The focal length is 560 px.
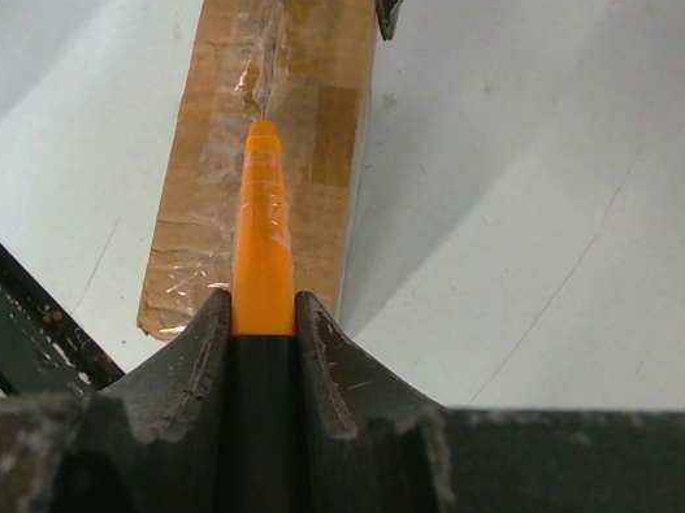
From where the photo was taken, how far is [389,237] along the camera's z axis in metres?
0.395

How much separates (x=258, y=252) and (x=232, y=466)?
5.4 cm

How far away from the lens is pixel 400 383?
89 mm

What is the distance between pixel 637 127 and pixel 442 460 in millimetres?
443

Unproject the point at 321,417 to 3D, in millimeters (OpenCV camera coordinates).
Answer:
(-3, 20, 72)

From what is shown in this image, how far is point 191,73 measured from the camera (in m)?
0.230

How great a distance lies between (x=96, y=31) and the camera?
409 millimetres

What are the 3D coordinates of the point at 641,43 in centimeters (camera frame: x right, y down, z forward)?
(21.3, -15.4, 42.8)

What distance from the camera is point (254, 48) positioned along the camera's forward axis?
9.07 inches

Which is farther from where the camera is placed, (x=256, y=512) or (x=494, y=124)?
(x=494, y=124)

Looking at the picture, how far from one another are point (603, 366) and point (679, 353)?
0.049m

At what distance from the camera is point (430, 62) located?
418mm

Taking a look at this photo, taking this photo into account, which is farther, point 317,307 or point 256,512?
point 317,307

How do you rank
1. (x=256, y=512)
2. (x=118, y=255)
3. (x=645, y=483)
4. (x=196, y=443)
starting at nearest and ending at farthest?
(x=645, y=483), (x=196, y=443), (x=256, y=512), (x=118, y=255)

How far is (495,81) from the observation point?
41.8 centimetres

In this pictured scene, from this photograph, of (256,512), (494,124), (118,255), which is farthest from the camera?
(494,124)

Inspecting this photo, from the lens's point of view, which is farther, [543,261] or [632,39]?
[632,39]

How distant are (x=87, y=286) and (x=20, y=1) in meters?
0.242

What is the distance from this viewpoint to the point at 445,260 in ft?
1.295

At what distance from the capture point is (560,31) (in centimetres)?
42.7

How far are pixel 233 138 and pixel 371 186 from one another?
0.192 metres

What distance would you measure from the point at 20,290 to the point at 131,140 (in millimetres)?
136

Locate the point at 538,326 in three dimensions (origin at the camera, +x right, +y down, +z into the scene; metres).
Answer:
(0.127, 0.046, 0.391)
